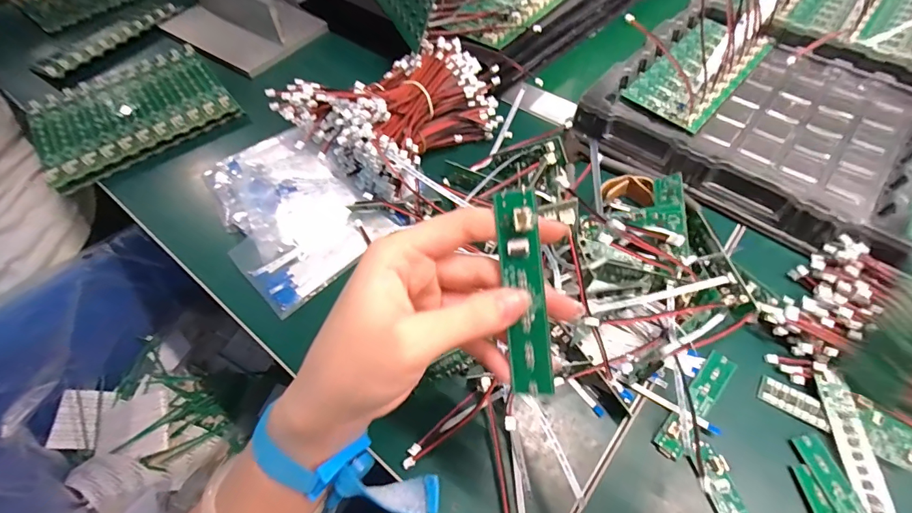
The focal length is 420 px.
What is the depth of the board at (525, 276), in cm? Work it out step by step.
Endpoints: (513, 189), (534, 394)
Actual size ≈ 8.4 cm
Apparent size = √((534 − 513)² + (394 − 189)²) = 206 px
Depth = focal length × actual size / apparent size = 420 × 8.4 / 206 = 17.1 cm
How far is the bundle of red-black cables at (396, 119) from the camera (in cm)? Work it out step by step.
Endpoints: (265, 90), (500, 121)
Actual size ≈ 23.1 cm
Apparent size = √((500 − 265)² + (121 − 90)²) = 237 px
Depth = focal length × actual size / apparent size = 420 × 23.1 / 237 = 40.9 cm
